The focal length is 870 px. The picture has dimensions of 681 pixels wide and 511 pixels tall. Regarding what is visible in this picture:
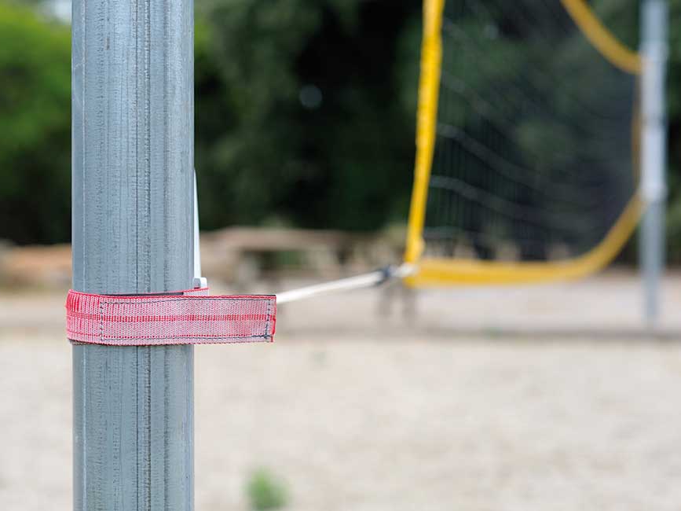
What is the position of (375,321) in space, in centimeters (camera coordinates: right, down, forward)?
(28, 52, 693)

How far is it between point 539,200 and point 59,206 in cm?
916

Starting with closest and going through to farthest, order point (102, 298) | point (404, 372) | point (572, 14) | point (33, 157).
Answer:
point (102, 298), point (404, 372), point (572, 14), point (33, 157)

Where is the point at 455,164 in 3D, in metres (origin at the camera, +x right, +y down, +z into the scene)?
(1.08, -0.85, 8.13)

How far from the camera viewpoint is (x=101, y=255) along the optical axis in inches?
31.7

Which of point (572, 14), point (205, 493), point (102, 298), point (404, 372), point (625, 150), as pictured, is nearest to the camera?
point (102, 298)

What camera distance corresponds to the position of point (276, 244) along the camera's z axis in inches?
284

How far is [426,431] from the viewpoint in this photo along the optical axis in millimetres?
3455

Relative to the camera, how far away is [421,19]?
486 inches

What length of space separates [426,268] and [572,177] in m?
6.05

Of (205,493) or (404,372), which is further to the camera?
(404,372)

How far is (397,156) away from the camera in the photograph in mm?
13328

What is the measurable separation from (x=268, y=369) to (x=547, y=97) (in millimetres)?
6126

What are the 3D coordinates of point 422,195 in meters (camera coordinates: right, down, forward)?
(0.27, -0.20, 2.87)

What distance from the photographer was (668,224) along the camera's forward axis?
1091 cm

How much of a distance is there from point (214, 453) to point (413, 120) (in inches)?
389

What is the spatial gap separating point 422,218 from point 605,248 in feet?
16.5

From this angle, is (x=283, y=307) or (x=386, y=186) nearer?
(x=283, y=307)

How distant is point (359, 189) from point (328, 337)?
25.5ft

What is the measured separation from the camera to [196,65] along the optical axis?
14.8 meters

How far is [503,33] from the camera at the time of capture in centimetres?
1062

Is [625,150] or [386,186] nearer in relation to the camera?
[625,150]

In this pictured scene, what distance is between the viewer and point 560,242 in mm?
8132
